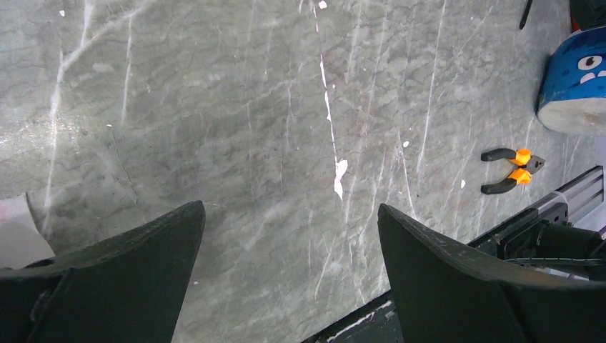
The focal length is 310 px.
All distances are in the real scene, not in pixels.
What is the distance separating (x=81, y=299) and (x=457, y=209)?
356 millimetres

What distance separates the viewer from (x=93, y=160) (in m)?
0.164

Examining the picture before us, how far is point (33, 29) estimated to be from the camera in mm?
148

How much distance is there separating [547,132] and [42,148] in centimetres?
58.2

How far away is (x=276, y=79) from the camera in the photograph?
8.56 inches

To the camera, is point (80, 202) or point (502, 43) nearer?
point (80, 202)

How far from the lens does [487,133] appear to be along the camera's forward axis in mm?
367

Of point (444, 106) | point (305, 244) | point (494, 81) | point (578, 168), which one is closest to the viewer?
point (305, 244)

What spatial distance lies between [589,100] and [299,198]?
380mm

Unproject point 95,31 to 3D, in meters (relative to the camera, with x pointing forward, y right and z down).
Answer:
(0.161, -0.109, -0.075)

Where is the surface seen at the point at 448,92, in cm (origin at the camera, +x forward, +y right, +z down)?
(32.1, 15.3, -8.5)

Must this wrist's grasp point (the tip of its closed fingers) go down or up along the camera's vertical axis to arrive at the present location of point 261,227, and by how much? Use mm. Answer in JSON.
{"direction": "down", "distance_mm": 21}

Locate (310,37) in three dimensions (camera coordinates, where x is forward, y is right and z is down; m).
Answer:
(0.229, 0.006, -0.101)

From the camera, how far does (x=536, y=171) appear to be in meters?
0.418

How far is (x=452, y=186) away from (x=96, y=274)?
0.340 meters

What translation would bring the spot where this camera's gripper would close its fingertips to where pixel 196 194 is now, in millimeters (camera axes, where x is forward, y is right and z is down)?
(45, -61, -5)

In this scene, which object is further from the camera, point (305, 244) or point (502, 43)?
point (502, 43)

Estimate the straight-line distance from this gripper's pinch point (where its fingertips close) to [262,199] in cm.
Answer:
7.3

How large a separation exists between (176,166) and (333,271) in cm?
15.1

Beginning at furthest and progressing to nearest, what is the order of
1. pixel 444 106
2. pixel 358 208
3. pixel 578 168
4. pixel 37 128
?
pixel 578 168, pixel 444 106, pixel 358 208, pixel 37 128

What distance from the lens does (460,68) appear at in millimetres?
330

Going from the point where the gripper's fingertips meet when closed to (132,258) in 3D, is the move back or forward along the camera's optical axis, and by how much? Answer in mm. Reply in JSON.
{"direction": "back", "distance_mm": 63}

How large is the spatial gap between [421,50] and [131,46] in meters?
0.248

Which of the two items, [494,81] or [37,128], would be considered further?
[494,81]

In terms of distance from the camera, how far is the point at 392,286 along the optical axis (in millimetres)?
128

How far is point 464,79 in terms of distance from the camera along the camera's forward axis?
0.335 m

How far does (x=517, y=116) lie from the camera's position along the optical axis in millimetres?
402
